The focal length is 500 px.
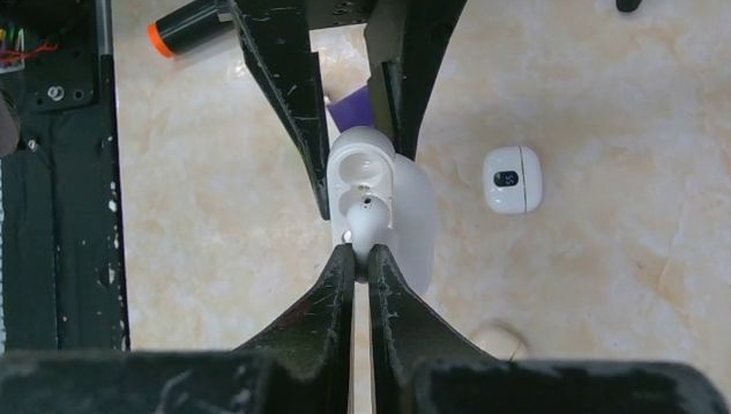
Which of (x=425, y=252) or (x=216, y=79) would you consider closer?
(x=425, y=252)

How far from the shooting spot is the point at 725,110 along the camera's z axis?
0.39 meters

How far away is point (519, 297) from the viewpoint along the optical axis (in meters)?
0.40

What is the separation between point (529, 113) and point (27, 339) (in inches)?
19.25

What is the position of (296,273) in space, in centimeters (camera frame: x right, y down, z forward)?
(-5.9, 5.6, 43.3)

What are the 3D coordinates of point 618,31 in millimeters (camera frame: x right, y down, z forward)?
(211, -146, 402)

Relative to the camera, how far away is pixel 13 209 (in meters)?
0.47

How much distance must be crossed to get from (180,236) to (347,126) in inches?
7.21

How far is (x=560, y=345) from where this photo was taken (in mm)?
395

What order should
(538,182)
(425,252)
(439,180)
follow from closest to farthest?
(425,252), (538,182), (439,180)

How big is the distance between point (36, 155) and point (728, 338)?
0.61 meters

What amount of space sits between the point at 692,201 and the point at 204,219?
1.336 feet

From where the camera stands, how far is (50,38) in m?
0.47

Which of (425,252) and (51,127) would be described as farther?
(51,127)

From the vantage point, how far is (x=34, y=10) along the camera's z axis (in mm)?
430

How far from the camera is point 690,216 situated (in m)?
0.39

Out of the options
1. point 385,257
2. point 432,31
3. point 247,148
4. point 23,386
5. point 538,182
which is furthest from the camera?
point 247,148

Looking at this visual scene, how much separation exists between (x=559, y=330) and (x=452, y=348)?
0.36m

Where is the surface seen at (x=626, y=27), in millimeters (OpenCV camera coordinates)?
(218, -150, 402)

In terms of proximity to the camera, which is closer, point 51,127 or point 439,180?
point 439,180

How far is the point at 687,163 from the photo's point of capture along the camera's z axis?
38.8 centimetres

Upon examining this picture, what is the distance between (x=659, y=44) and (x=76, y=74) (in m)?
0.52

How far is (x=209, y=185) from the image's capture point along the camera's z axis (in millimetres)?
451
